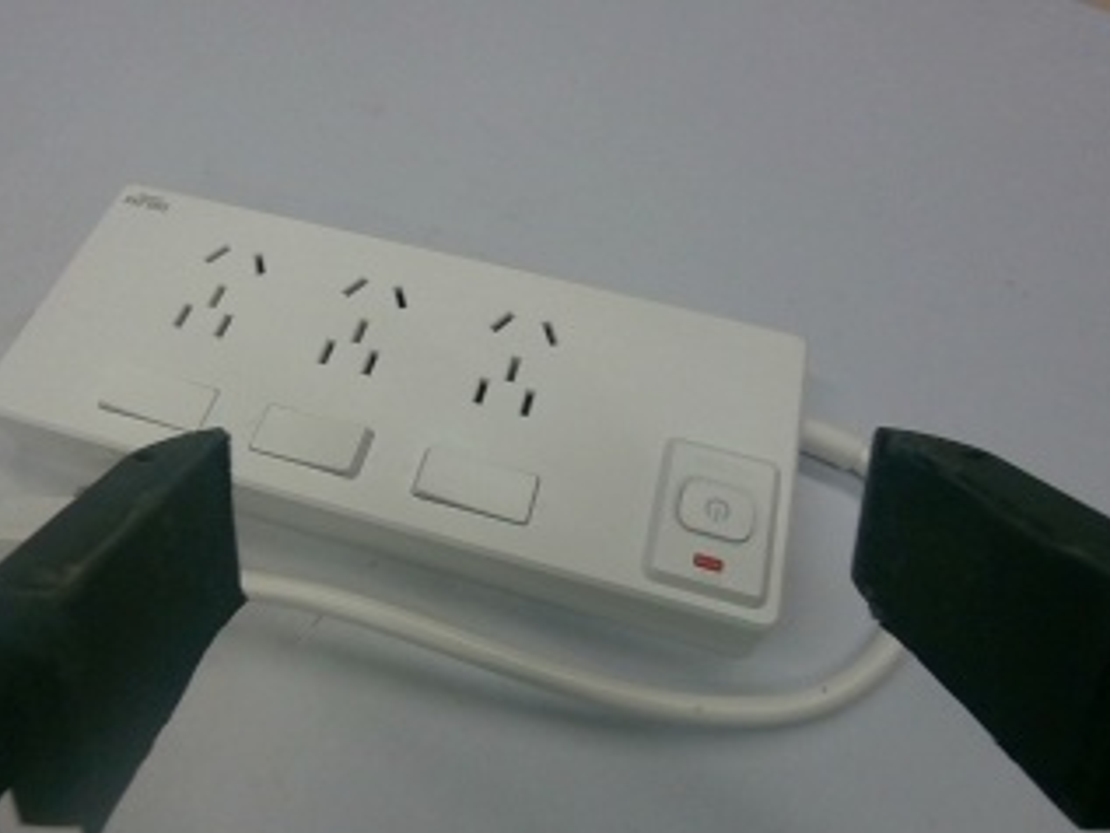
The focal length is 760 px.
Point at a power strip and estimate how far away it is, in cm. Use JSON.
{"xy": [519, 428], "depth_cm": 19.8}
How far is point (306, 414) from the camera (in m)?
0.199
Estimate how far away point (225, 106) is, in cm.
29.4
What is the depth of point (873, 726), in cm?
18.6
